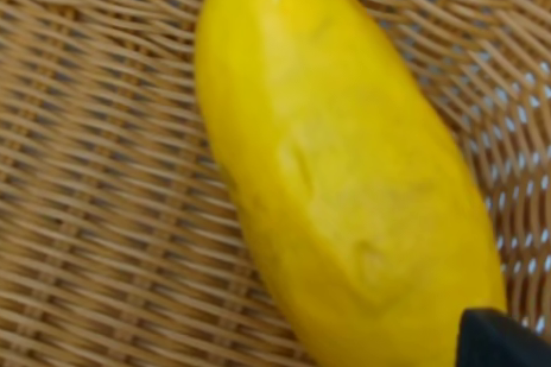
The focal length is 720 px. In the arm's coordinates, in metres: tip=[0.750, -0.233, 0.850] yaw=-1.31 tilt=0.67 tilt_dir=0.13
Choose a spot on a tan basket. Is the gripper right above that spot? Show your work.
Tan basket: at (13, 173)
Spot straight below the gripper: (158, 356)
Offset right in the image ≈ -0.043 m
Offset up in the image ≈ 0.053 m
Image right, in the arm's axes = (cos(yaw), sin(yaw)) = (cos(-1.31), sin(-1.31)) = (0.258, -0.966)
Image up, in the arm's axes = (-sin(yaw), cos(yaw)) = (0.966, 0.258)
Move = offset right × image right + offset up × image up = -0.043 × (0.258, -0.966) + 0.053 × (0.966, 0.258) = (0.040, 0.055) m
Goal = tip + move = (0.750, -0.233) + (0.040, 0.055) = (0.790, -0.178) m
Length of the move = √(0.040² + 0.055²) = 0.068 m
Lined up (within 0.02 m)? 0.068 ≥ 0.02, so no
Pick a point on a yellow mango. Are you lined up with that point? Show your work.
Yellow mango: at (367, 229)
Spot straight below the gripper: (158, 356)
Offset right in the image ≈ 0.040 m
Offset up in the image ≈ 0.026 m
Image right, in the arm's axes = (cos(yaw), sin(yaw)) = (cos(-1.31), sin(-1.31)) = (0.258, -0.966)
Image up, in the arm's axes = (-sin(yaw), cos(yaw)) = (0.966, 0.258)
Move = offset right × image right + offset up × image up = 0.040 × (0.258, -0.966) + 0.026 × (0.966, 0.258) = (0.035, -0.032) m
Goal = tip + move = (0.750, -0.233) + (0.035, -0.032) = (0.785, -0.265) m
Length of the move = √(0.035² + (-0.032)²) = 0.047 m
Lined up (within 0.02 m)? 0.047 ≥ 0.02, so no
